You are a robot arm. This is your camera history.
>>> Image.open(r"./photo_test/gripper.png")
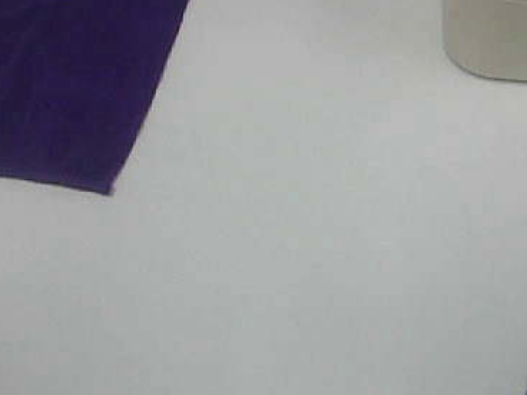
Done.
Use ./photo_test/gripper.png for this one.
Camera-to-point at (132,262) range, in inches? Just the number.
15.3
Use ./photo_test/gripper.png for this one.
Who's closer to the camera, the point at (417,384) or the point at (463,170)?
point at (417,384)
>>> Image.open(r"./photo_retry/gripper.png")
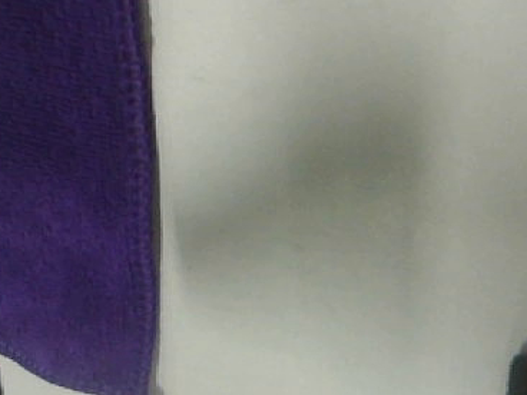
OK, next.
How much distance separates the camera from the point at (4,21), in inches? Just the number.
5.4
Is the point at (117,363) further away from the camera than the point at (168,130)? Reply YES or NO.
YES
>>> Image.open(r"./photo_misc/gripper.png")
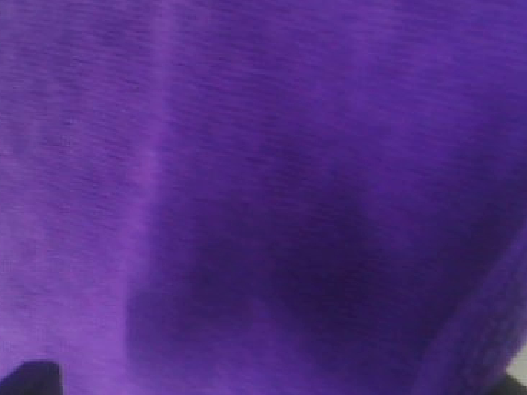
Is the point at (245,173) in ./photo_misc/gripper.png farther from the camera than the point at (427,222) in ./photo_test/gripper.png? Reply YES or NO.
NO
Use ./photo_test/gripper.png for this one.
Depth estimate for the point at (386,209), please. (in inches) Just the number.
16.3
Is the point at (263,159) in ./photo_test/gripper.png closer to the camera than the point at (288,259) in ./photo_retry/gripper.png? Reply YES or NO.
NO
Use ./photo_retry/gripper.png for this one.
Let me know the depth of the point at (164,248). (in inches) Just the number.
5.7
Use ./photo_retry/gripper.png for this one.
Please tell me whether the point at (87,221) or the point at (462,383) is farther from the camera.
point at (87,221)
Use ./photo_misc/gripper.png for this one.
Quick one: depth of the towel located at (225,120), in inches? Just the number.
4.5
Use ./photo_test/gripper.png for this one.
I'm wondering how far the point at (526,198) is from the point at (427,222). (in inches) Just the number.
2.5
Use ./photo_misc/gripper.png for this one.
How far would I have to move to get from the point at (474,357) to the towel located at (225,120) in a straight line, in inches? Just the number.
2.1
